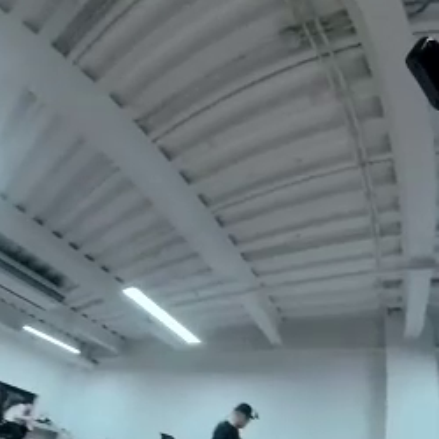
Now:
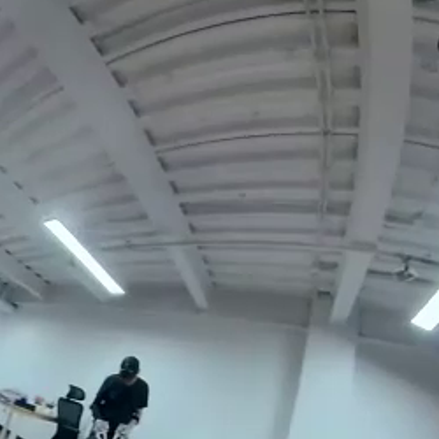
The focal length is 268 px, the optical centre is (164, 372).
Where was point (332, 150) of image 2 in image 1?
[372, 177]
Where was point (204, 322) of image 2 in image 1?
[281, 356]
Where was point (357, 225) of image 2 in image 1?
[411, 242]
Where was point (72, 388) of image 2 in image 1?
[163, 436]
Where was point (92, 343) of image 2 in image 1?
[173, 388]
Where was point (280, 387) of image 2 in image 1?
[366, 410]
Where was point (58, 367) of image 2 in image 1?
[145, 415]
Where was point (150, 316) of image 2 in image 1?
[227, 358]
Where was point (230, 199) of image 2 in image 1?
[287, 240]
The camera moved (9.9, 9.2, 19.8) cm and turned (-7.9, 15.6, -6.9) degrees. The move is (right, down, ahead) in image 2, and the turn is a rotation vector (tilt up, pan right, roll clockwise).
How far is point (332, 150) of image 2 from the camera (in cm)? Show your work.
Same point in image 1: (372, 177)
Lens distortion: too large to triangulate
Depth by eye ~ 131.6 cm
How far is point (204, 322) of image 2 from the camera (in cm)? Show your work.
Same point in image 1: (281, 356)
Lens distortion: too large to triangulate
Depth by eye ~ 351.9 cm
